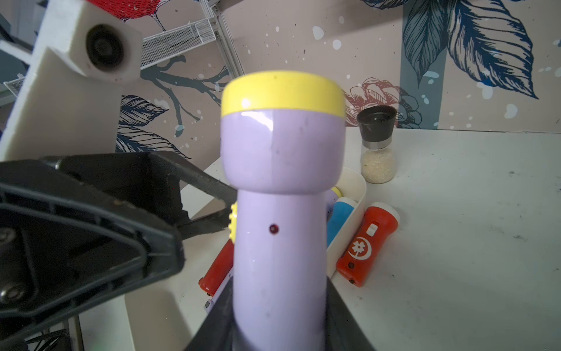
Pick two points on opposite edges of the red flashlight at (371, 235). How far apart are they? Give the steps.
Actual span ≈ 11.8 cm
Opposite edges: (346, 278), (389, 206)
Apparent span = √((389 − 346)² + (278 − 206)²) = 84 px
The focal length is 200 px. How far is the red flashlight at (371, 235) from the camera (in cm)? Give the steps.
Distance = focal length × actual span / apparent span = 200 × 11.8 / 84 = 28.1 cm
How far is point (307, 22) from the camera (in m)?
0.53
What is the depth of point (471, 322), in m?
0.21
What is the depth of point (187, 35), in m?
0.58
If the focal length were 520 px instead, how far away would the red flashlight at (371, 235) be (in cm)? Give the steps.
Distance = focal length × actual span / apparent span = 520 × 11.8 / 84 = 73.0 cm
